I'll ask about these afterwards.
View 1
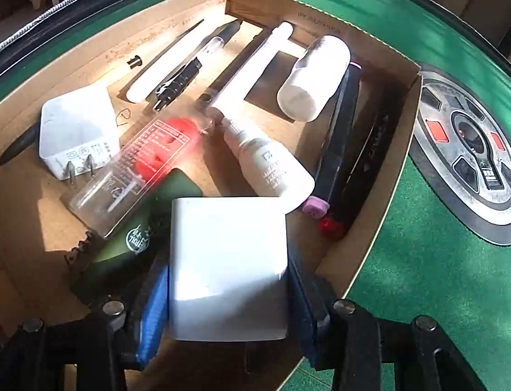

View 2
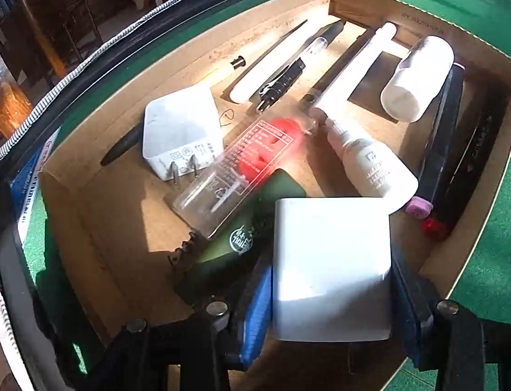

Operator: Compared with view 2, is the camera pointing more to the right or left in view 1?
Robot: right
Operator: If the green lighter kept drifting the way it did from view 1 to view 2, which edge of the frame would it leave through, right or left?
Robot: right
